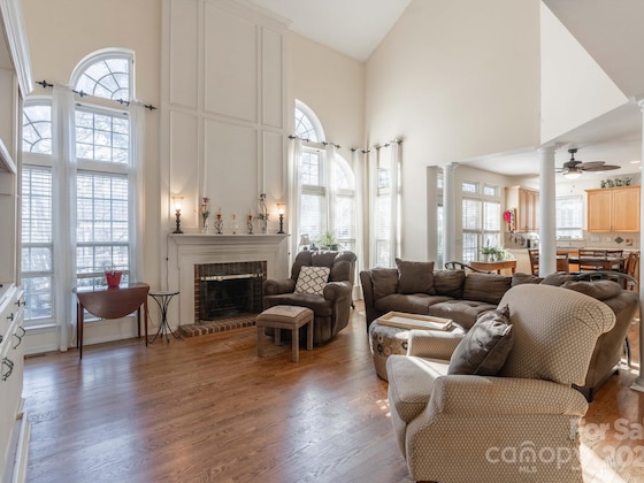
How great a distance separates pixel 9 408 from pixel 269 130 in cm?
455

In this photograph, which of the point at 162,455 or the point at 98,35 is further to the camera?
the point at 98,35

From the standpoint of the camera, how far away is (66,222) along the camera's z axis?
385 centimetres

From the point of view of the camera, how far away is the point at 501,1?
15.4 ft

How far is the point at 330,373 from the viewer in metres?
3.20

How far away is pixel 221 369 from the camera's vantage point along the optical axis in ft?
10.8

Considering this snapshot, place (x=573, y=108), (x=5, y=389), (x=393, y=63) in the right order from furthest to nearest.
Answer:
(x=393, y=63)
(x=573, y=108)
(x=5, y=389)

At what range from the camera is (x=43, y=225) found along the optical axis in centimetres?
380

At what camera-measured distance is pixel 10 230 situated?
1.98 meters

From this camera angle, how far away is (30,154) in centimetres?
372

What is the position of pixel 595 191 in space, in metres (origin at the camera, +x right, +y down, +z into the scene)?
(6.03, -1.10, 7.78)

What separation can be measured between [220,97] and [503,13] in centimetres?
399

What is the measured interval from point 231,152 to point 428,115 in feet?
10.5

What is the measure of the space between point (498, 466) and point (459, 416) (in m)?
0.30

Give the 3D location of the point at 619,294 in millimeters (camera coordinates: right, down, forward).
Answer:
(2371, 427, 2813)

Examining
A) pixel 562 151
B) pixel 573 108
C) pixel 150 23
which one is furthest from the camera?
pixel 562 151

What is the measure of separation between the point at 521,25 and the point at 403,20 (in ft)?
7.43

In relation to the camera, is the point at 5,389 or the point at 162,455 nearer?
the point at 5,389

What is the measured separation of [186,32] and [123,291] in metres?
3.45

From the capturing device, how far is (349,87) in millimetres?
6688

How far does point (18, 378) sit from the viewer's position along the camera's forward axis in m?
2.18

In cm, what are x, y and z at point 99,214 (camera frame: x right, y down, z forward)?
(-264, -32, 416)

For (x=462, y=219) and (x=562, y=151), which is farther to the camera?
(x=462, y=219)
